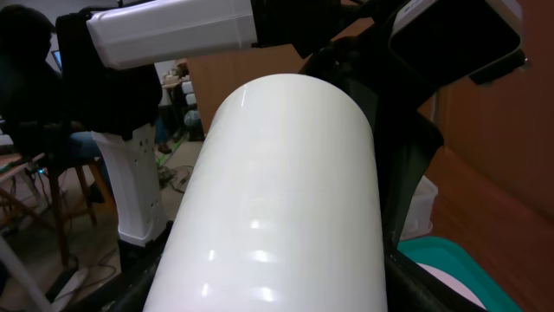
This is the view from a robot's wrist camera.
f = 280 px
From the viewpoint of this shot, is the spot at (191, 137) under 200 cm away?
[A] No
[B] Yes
A
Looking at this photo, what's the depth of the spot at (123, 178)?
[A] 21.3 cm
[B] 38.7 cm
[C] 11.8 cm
B
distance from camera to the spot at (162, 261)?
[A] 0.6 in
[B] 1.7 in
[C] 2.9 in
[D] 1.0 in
C
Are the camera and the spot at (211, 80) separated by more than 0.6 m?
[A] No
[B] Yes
B
